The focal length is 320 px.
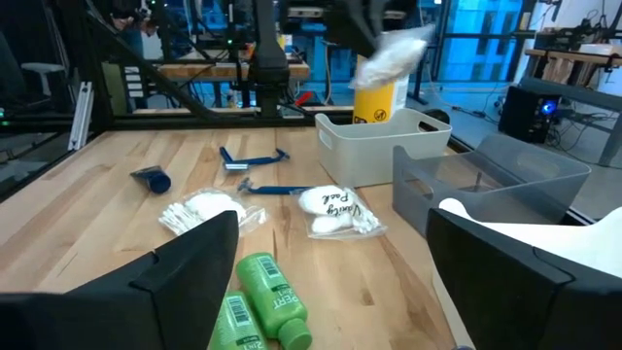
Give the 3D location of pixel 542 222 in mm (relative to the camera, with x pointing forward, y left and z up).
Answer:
(372, -276, -57)

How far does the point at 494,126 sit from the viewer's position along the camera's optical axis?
3661mm

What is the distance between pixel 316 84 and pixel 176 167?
182.16 inches

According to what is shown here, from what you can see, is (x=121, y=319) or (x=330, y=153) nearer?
(x=121, y=319)

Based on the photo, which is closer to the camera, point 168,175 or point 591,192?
point 168,175

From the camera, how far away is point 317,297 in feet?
0.948

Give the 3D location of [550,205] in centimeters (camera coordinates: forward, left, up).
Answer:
(35.6, -27.4, -3.6)

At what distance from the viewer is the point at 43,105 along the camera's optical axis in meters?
1.971

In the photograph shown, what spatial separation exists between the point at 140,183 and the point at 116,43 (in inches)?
13.32

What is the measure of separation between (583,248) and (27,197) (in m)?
0.665

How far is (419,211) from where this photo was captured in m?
0.367

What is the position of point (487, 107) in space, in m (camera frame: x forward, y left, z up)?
(4.452, -2.517, 0.936)

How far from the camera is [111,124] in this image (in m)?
0.692

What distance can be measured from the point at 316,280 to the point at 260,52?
1.695ft

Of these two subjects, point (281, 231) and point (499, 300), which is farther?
point (281, 231)

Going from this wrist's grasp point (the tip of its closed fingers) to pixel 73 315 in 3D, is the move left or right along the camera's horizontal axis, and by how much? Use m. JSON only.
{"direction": "left", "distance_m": 0.041}

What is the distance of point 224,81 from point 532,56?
349.7cm

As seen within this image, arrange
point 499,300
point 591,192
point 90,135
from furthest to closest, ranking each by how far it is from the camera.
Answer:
point 591,192 → point 90,135 → point 499,300

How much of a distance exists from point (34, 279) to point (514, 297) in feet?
1.284

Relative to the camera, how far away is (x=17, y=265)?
31.5 centimetres

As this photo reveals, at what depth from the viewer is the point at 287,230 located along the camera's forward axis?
0.379 metres

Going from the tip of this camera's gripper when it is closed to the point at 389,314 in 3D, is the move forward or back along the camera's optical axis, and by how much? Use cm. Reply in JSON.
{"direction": "forward", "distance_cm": 16.5}

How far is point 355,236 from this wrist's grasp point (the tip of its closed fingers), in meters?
0.264

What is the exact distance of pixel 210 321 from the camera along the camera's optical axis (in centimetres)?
8.4

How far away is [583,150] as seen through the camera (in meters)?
3.082

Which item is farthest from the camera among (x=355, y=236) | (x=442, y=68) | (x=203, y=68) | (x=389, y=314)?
(x=442, y=68)

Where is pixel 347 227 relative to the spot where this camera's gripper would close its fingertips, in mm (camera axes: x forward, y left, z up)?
(262, -34, -44)
